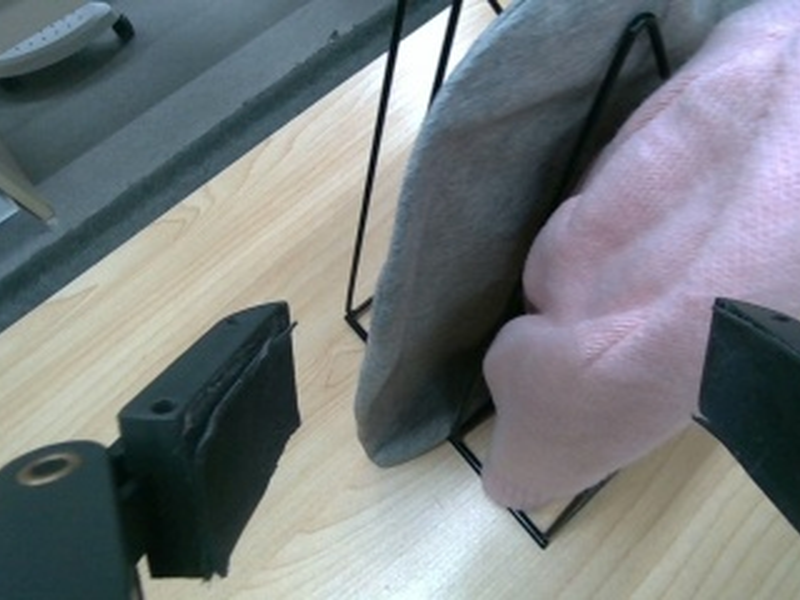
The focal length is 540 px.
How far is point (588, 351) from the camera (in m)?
0.13
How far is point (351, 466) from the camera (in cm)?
27.2
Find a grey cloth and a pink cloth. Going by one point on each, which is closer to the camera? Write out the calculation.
Grey cloth: pixel (506, 116), depth ≈ 13.6 cm
Pink cloth: pixel (706, 218), depth ≈ 11.1 cm
Compare the depths: 11.1 < 13.6
Closer to the camera: pink cloth
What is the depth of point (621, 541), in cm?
23.9
